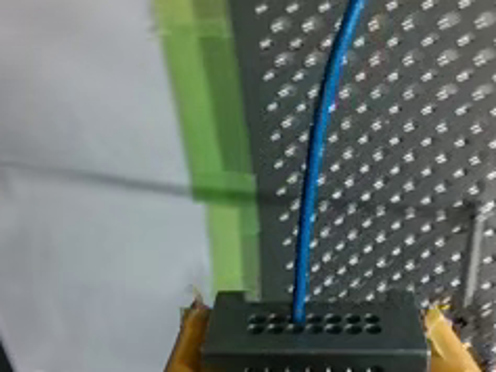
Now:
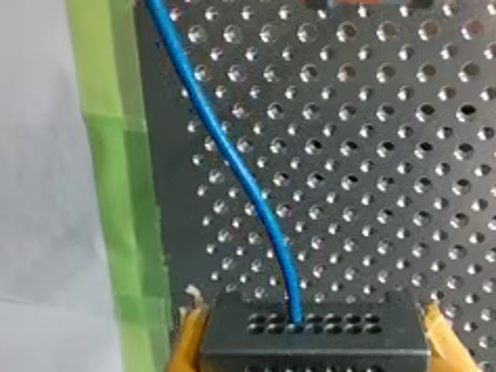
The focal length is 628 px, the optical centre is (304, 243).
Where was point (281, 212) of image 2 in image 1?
hidden
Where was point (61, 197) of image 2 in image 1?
hidden
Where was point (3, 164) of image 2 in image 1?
[143, 314]
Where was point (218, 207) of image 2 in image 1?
hidden
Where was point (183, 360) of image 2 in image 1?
on the gripper
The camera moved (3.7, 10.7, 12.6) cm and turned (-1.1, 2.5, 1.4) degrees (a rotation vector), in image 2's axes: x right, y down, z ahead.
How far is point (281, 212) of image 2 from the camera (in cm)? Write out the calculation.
Match in image 1: hidden, so can't triangulate
Estimated depth ≈ 37.4 cm
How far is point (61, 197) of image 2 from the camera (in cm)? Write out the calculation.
Match in image 1: hidden, so can't triangulate
Estimated depth ≈ 41.4 cm
